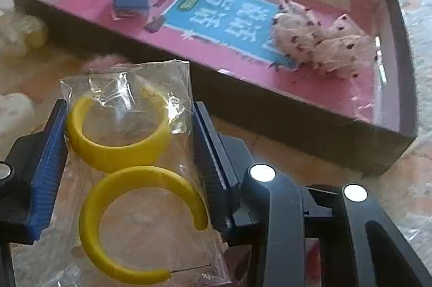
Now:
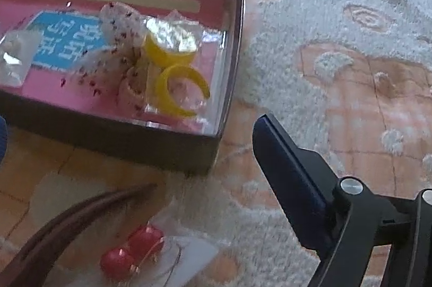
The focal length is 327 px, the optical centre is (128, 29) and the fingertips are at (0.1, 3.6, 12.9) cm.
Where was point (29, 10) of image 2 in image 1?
out of view
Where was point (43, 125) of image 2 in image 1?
[235, 106]
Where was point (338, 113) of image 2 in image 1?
out of view
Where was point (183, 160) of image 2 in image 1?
[373, 158]
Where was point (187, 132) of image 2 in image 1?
[388, 130]
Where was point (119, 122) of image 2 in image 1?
[329, 112]
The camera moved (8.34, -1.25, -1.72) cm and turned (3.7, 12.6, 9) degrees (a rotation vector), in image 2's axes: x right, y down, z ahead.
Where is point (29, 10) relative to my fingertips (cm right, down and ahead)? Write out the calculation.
Match in image 1: out of view, so can't triangulate
Depth by eye ≈ 35.8 cm
Right of the camera ≈ -11.2 cm
Down from the camera ≈ -2.1 cm
Offset = (right, down, depth) - fingertips = (-11.2, -2.1, 35.8) - (0.1, 3.6, 12.9) = (-11.3, -5.7, 22.9) cm
Would the fingertips close on that exact spot? no
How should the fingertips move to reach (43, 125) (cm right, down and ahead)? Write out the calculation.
Match in image 1: (235, 106)
Lens distortion: too large to triangulate
Depth by eye ≈ 20.0 cm
Right of the camera ≈ -5.5 cm
Down from the camera ≈ 6.2 cm
Offset = (right, down, depth) - fingertips = (-5.5, 6.2, 20.0) - (0.1, 3.6, 12.9) = (-5.6, 2.6, 7.1) cm
Would the fingertips close on that exact spot? no
